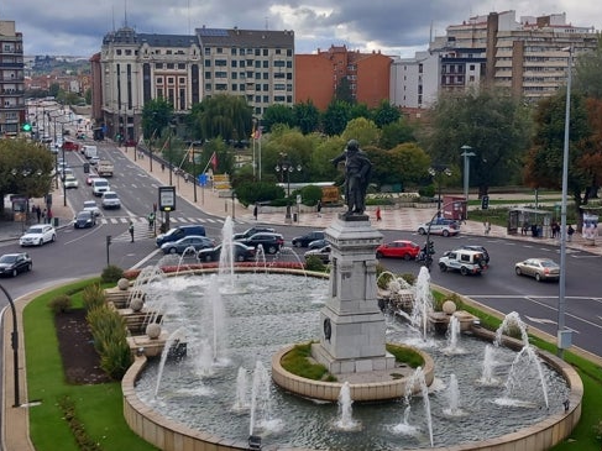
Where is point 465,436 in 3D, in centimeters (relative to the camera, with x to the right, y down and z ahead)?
(435, 559, 2208)

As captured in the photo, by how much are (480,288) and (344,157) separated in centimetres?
1868

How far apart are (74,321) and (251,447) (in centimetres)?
1653

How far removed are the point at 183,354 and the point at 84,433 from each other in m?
7.39

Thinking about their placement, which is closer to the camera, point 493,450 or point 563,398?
point 493,450

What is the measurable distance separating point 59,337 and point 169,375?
22.9ft

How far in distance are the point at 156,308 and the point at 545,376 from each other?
16.4 meters

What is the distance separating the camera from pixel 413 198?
79.9 meters

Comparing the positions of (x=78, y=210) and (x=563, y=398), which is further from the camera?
(x=78, y=210)

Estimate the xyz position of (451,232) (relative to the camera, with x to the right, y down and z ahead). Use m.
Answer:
(11.03, 0.54, 61.05)

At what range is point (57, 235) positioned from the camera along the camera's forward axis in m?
60.6

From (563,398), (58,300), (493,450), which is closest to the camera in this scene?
(493,450)

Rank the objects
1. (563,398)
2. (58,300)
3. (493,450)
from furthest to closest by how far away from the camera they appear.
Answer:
(58,300) > (563,398) > (493,450)

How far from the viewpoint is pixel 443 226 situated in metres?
61.5

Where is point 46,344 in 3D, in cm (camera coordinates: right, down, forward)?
(-965, 450, 3120)

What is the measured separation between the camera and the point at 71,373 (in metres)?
27.7

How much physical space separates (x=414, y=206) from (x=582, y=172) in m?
20.0

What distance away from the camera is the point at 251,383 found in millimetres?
26045

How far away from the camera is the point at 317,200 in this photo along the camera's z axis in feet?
246

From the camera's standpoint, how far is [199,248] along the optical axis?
50909 millimetres

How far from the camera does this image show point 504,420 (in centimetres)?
2335

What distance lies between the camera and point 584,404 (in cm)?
2507

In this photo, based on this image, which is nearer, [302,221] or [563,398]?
[563,398]
